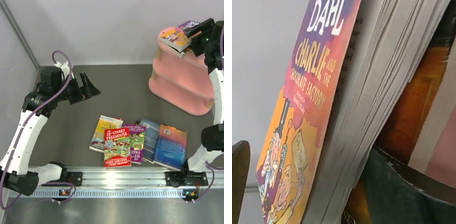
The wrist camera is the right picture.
<question>Are my fingertips within 9.1 centimetres of the brown-orange book at <422, 93>? Answer yes or no.</question>
<answer>yes</answer>
<question>Lateral offset direction of the Roald Dahl book at <323, 52> relative to the TCP: left or right?</question>
<answer>right</answer>
<question>Advance the TCP 1.5 centimetres along its approach direction: would it remain short of the Roald Dahl book at <323, 52>? Answer yes or no.</question>
<answer>yes</answer>
